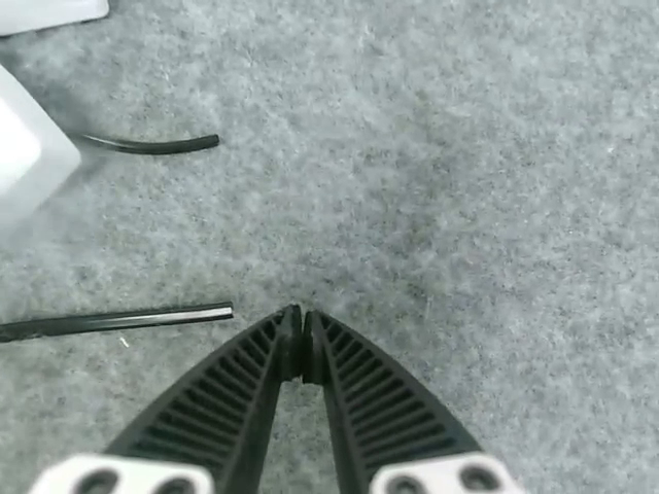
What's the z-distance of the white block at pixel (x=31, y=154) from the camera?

Approx. 12.9 cm.

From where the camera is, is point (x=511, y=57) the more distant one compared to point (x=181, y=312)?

Yes.

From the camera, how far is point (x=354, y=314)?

Approx. 16.5 cm.

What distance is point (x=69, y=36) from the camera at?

Approx. 16.1 cm.

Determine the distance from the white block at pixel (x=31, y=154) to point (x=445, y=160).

Approx. 14.0 cm.

